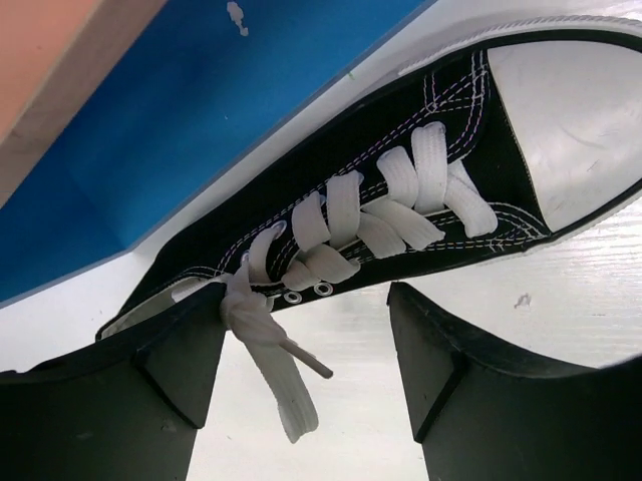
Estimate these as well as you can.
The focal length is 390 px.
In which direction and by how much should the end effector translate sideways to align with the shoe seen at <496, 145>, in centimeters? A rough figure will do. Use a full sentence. The arm's lateral step to align the jaws with the shoe seen at <496, 145> is 6 centimeters right.
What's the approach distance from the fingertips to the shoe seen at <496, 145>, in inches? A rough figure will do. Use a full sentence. Only counting the approach direction, the shoe seen at <496, 145> is forward of the fingertip plane by 1 inch.
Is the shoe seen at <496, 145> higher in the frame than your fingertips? Yes.
